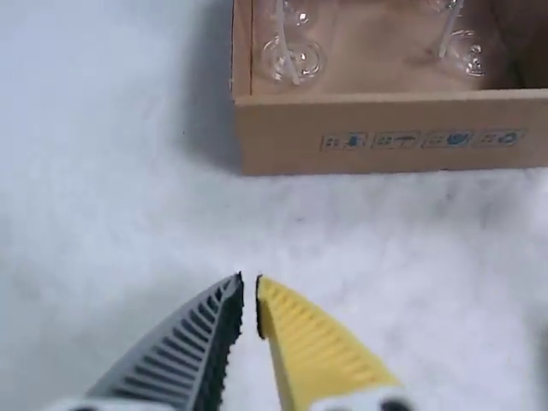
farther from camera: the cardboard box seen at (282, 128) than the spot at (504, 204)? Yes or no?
No
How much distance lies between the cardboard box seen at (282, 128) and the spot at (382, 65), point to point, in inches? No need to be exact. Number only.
4
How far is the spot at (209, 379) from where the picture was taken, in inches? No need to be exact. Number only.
3
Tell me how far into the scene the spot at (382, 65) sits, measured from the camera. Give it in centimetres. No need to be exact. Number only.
23
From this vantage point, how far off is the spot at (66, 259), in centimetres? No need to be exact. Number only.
18
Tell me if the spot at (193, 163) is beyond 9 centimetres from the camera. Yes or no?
Yes
